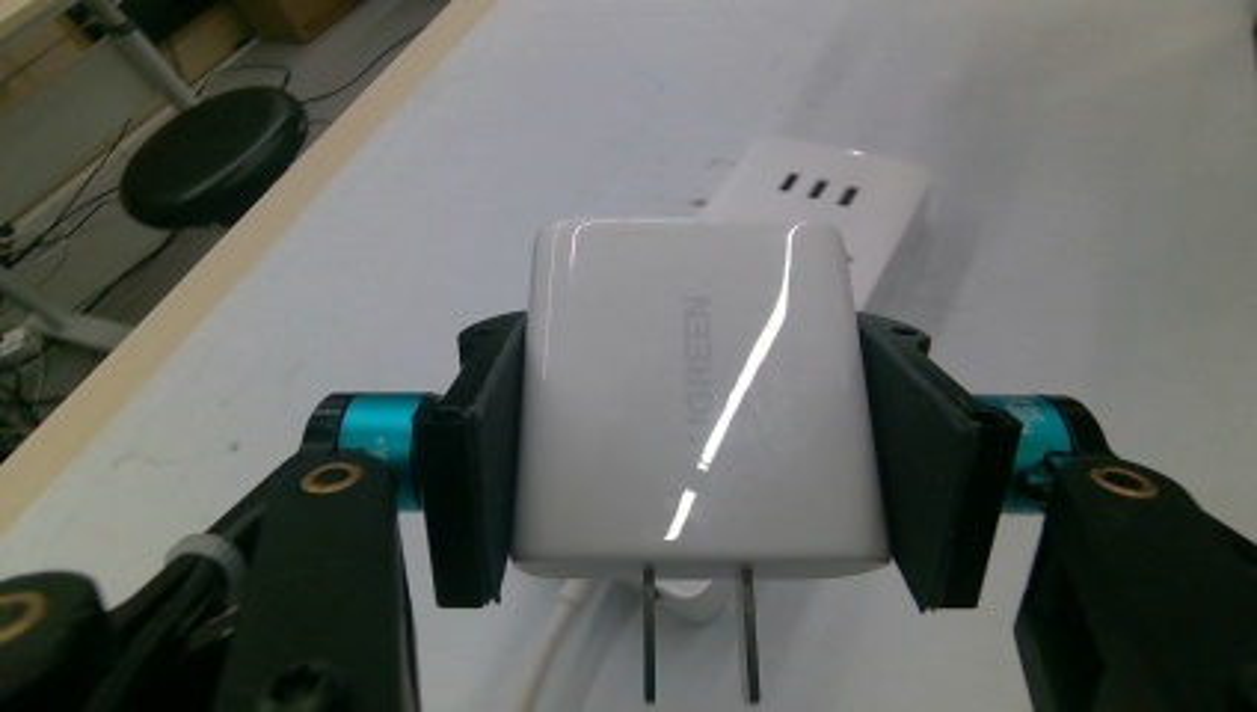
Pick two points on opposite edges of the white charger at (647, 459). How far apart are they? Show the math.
Actual size ~ 4.2 cm
Opposite edges: (523, 459), (873, 459)
Size in pixels = 873 - 523 = 350 px
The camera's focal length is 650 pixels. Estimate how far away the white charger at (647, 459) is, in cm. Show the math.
Depth = focal length * actual size / size in pixels = 650 * 4.2 / 350 = 7.8 cm
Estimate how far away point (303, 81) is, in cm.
218.1
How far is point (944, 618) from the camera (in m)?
0.208
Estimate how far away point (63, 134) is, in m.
1.490
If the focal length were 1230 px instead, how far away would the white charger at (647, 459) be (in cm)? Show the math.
Depth = focal length * actual size / size in pixels = 1230 * 4.2 / 350 = 14.8 cm
